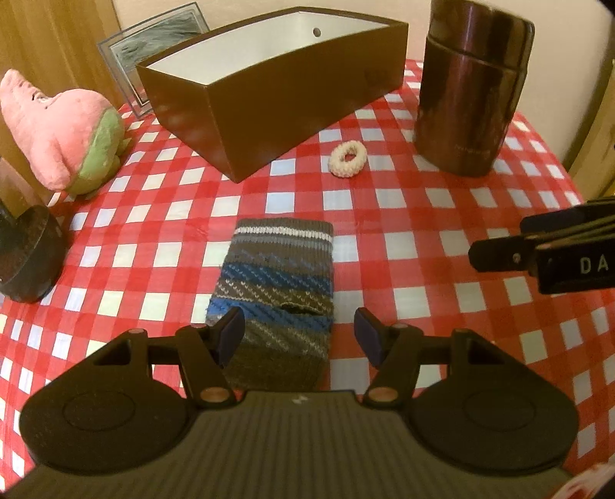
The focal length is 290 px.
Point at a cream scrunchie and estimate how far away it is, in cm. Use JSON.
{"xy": [348, 153], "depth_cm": 30.6}
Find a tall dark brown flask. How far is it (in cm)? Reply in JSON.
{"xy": [470, 86], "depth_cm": 20.0}
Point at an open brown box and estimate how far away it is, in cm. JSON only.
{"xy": [245, 115], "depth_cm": 24.9}
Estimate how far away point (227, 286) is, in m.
0.208
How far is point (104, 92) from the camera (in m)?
0.433
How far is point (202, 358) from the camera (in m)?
0.075
